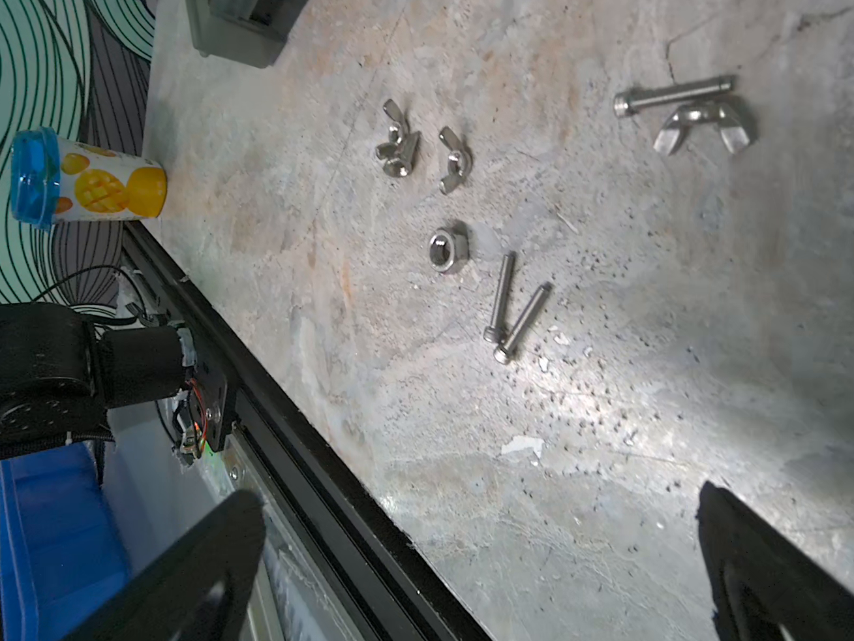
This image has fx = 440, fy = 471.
The off-center distance of the long screw at pixel (507,348) from the gripper centerline is 16 mm to the right.
Projected onto the approach axis, the distance from the fingertips to the long screw at pixel (507,348) comes to 89 mm.
